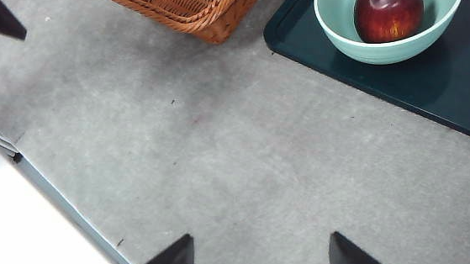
Suppose someone pokes the plum so it slides right in the picture; does it go toward the centre or away from the centre of the frame?
Away from the centre
Do you agree or disagree: the gripper isn't to the right of the plum in the wrist camera image.
Agree
